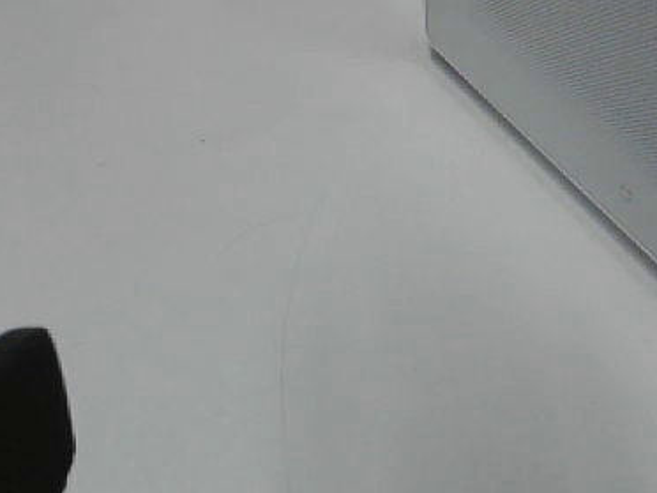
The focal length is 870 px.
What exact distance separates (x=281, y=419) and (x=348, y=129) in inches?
7.14

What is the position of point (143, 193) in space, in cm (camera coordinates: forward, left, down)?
(48.2, 9.9, -2.9)

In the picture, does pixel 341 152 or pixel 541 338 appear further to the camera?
pixel 341 152

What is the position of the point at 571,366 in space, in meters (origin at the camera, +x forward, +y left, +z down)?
(0.384, -0.108, 0.054)

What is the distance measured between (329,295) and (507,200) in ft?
0.353

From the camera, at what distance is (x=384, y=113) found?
0.500 m

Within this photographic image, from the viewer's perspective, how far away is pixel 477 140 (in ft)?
1.571

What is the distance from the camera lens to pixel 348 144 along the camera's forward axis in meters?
0.488

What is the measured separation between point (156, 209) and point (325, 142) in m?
0.099

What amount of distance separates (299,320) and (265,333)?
0.054 feet

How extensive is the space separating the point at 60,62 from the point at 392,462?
341mm

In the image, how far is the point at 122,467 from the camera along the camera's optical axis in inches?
15.00

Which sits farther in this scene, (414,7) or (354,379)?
(414,7)

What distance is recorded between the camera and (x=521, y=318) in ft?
1.322

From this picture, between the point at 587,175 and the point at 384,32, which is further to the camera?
the point at 384,32

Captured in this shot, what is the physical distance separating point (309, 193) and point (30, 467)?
357mm

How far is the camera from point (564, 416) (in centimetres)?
37.0

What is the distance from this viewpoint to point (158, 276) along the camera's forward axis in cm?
44.4

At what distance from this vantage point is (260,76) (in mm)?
534

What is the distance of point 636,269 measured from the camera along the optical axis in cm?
41.3

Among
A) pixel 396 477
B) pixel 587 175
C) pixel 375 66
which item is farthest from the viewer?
pixel 375 66

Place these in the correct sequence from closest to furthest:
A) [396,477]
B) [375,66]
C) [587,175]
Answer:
1. [396,477]
2. [587,175]
3. [375,66]

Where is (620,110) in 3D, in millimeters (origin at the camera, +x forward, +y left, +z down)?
(382, -132, -61)
